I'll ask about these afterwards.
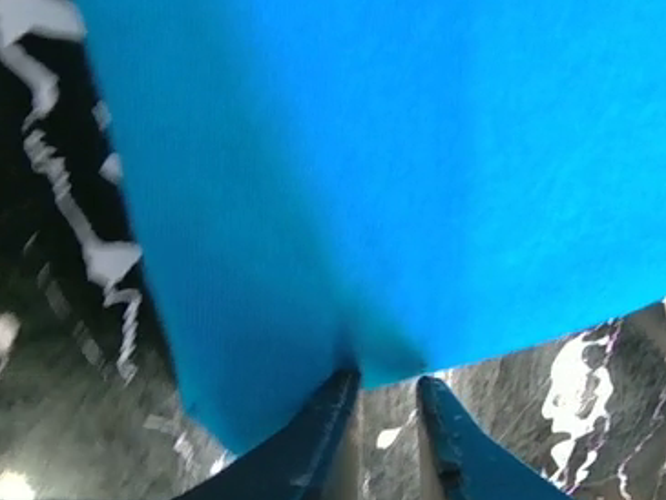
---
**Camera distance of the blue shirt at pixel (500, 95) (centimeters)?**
around 12.4 cm

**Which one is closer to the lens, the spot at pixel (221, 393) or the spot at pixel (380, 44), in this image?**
the spot at pixel (380, 44)

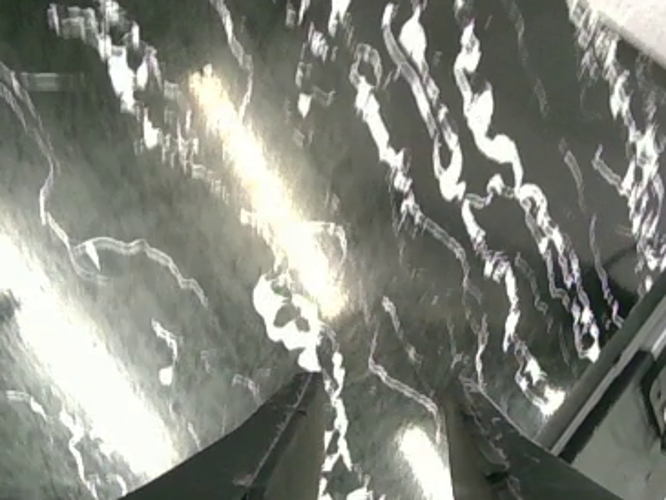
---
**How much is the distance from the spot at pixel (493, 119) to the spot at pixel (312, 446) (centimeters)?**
around 31.2 cm

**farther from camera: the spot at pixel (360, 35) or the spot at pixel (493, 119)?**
the spot at pixel (493, 119)

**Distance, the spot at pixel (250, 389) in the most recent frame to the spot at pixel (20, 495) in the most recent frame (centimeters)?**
around 10.0 cm

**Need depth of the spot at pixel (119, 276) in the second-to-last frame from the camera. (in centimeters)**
around 11.9 cm

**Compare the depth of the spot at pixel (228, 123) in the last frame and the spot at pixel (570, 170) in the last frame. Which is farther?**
the spot at pixel (570, 170) in the last frame

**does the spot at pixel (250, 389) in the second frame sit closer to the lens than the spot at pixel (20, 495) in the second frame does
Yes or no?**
no

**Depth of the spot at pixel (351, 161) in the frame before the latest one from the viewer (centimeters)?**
around 12.0 cm

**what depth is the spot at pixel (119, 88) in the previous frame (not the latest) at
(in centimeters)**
around 10.3 cm

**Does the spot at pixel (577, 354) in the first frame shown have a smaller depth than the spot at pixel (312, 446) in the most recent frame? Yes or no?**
no

